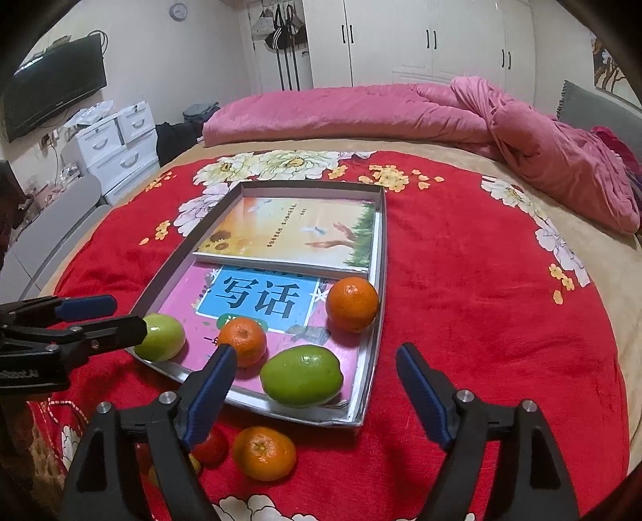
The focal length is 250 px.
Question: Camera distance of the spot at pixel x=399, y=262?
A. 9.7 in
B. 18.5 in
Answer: A

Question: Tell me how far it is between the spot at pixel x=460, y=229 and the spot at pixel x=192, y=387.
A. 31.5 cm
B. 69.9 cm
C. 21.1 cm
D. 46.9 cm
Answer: A

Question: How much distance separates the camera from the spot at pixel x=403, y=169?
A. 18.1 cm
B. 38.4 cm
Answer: B

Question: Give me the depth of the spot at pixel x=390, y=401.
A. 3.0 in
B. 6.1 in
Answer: B

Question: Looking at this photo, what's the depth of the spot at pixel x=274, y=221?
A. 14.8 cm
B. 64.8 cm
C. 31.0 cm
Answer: C

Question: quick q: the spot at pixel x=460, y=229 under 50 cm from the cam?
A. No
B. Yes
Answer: B

